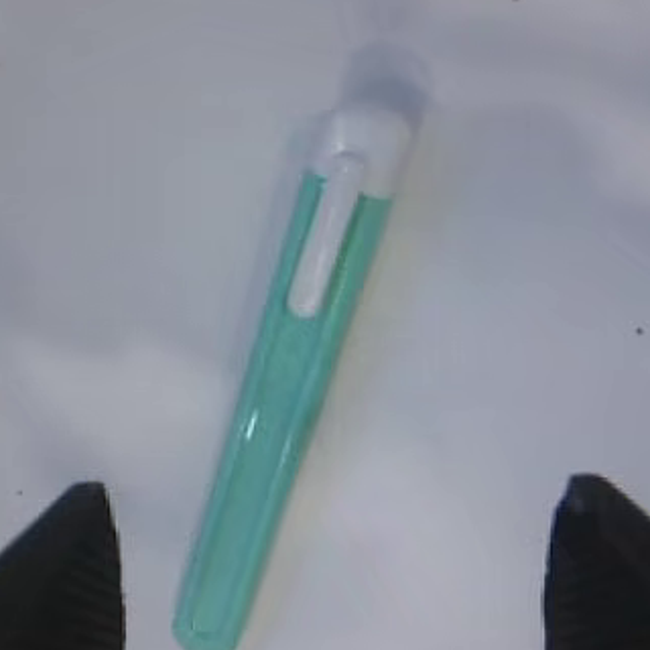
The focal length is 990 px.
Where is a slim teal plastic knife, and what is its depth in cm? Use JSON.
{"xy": [346, 189], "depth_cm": 16.2}
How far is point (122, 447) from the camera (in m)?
0.211
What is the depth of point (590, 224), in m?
0.166
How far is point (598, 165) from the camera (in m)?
0.162
